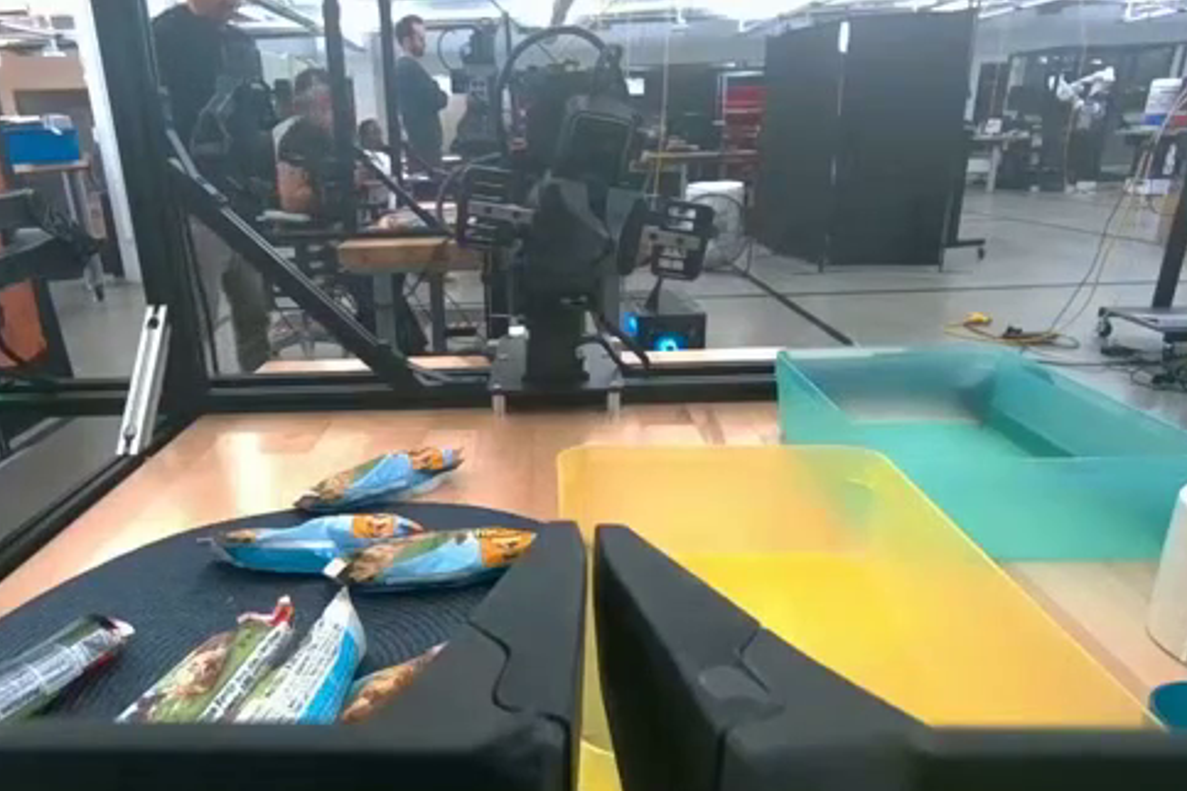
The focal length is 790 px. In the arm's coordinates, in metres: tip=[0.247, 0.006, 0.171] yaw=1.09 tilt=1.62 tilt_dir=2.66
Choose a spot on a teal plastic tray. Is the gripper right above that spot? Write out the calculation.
Teal plastic tray: at (1043, 463)
Going straight down, the gripper lands: below the image
Gap right in the image: about 0.285 m
Gap up in the image: about 0.322 m
Image right, in the arm's axes = (cos(yaw), sin(yaw)) = (cos(1.09), sin(1.09)) = (0.462, 0.887)
Image up, in the arm's axes = (-sin(yaw), cos(yaw)) = (-0.887, 0.462)
Move = gap right * image right + gap up * image up = 0.285 * (0.462, 0.887) + 0.322 * (-0.887, 0.462) = (-0.154, 0.402) m
Target = tip + move = (0.247, 0.006) + (-0.154, 0.402) = (0.093, 0.408) m
Distance to move = sqrt((-0.154)^2 + 0.402^2) = 0.430 m
Lined up (within 0.02 m)? 0.430 >= 0.02, so no
